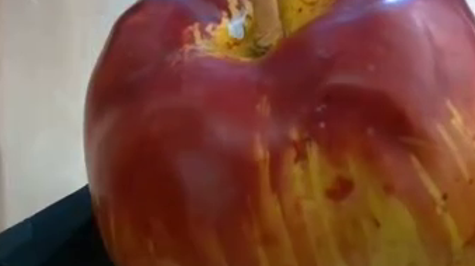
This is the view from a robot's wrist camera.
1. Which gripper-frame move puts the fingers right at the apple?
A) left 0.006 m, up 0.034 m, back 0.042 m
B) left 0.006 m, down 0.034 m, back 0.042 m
A
